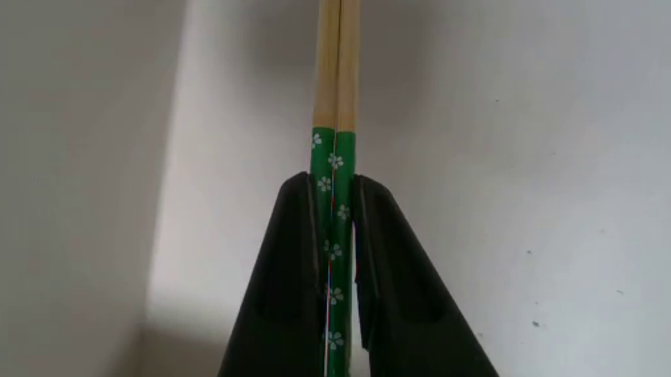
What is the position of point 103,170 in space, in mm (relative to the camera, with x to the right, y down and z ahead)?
(-98, -8, 175)

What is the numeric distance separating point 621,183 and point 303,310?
8.13 inches

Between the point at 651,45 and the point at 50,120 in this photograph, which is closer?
the point at 50,120

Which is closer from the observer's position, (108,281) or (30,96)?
(30,96)

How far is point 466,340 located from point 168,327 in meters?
0.218

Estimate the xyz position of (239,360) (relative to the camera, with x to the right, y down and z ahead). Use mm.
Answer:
(-16, 29, 71)

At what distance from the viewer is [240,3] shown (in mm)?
220

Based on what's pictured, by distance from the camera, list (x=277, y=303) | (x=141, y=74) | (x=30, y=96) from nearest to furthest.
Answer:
(x=277, y=303), (x=30, y=96), (x=141, y=74)

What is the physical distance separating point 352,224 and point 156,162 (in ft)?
0.479

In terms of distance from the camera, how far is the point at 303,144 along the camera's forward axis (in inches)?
8.97

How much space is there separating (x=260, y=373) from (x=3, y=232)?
0.357 feet

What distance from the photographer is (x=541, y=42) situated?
0.220 meters

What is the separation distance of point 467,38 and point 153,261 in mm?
208

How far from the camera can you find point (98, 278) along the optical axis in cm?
18.8

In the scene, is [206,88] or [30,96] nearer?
[30,96]

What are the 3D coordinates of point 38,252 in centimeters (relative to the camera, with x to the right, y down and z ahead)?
(-10.6, 2.3, 14.4)

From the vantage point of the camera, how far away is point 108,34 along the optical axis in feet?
0.524

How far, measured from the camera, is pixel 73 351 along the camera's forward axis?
0.179 metres

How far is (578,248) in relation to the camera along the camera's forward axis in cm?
22.8

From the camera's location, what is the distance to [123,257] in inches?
8.14

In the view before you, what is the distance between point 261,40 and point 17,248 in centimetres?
14.7

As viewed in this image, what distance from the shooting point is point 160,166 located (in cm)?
22.8

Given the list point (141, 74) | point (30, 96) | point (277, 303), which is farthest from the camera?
point (141, 74)
